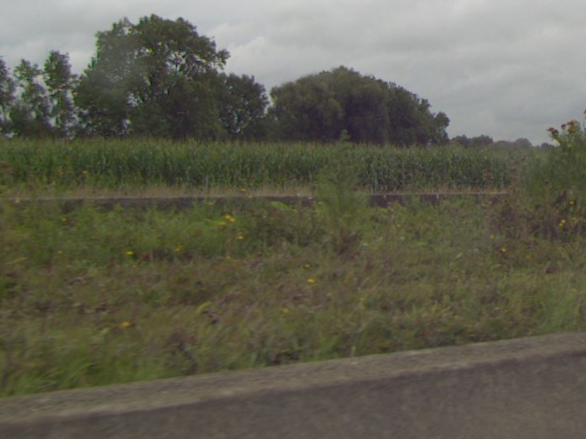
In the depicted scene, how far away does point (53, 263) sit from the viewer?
14.7 ft

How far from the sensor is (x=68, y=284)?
3.77 meters

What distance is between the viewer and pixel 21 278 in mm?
3943

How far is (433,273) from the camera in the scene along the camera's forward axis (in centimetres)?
409

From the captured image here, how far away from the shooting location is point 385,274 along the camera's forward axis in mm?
4160

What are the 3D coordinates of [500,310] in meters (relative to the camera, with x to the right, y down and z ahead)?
(0.71, 0.30, 2.97)

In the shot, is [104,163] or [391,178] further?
[391,178]

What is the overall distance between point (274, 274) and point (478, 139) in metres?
41.8

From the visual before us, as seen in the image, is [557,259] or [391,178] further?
[391,178]

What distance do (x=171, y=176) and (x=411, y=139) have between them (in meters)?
12.9

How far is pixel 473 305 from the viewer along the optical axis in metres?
3.30

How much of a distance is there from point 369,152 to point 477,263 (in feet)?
114

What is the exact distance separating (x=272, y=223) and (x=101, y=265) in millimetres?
1100

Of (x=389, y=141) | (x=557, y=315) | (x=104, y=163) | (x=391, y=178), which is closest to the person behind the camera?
(x=557, y=315)

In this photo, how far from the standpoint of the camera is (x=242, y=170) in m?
36.4

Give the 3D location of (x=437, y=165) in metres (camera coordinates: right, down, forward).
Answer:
(6.74, -2.39, 40.22)

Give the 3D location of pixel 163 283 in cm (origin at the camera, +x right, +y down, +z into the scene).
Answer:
(-52, 25, 382)

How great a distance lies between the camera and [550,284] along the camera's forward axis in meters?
3.47

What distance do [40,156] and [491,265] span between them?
31829 mm

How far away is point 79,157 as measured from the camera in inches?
1381

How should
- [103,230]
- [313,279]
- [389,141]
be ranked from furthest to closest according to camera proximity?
[389,141] > [103,230] > [313,279]

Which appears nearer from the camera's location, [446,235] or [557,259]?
[557,259]

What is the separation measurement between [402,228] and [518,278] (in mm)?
1981
